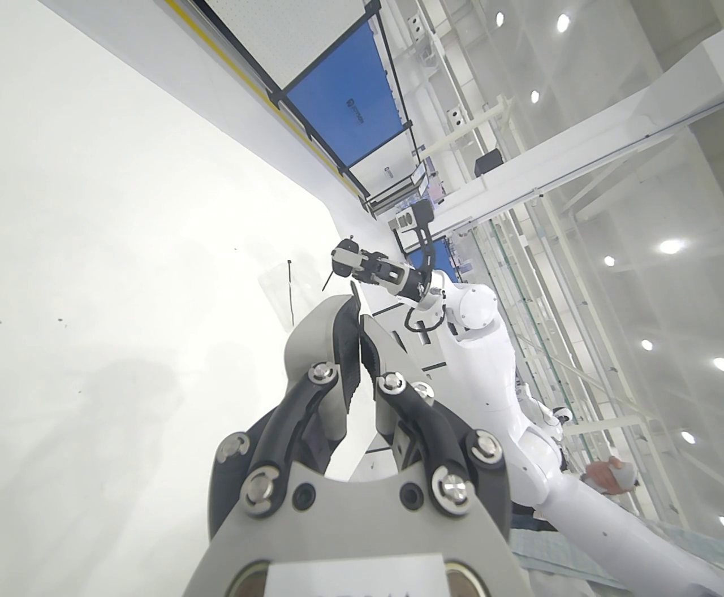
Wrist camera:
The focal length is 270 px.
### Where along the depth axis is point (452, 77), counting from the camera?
Somewhere near 3.70m.

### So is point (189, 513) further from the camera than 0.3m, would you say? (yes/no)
no

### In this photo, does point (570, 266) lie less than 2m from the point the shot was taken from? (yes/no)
no

